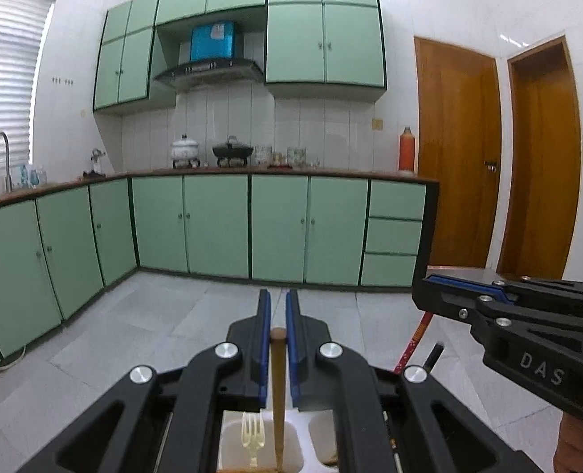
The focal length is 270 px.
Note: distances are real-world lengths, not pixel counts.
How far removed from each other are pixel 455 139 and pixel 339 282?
1567mm

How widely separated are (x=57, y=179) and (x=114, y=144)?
0.792 meters

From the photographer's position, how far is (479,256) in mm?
2185

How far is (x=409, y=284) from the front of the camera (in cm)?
174.0

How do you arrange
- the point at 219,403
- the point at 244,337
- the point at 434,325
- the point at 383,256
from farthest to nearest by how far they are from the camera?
the point at 383,256, the point at 434,325, the point at 244,337, the point at 219,403

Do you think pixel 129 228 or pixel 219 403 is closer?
pixel 219 403

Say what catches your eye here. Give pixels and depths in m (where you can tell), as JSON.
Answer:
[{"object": "wooden chopstick", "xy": [278, 389]}, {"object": "fork", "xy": [250, 438], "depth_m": 0.205}]

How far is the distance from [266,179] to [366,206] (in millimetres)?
635

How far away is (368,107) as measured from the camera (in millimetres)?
1956

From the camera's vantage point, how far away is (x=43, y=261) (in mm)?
970

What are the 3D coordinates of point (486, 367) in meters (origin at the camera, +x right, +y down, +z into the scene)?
(0.975, 0.650, 0.985)

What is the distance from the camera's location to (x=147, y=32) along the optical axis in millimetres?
1497

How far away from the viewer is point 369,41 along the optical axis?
1410mm

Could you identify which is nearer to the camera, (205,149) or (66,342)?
(66,342)

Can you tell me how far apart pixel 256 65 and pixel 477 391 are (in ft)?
7.384

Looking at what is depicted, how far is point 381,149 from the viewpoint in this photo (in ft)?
6.693

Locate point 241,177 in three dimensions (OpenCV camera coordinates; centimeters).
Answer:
(-31.4, -37.2, 167.0)

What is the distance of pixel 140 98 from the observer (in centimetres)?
168.2
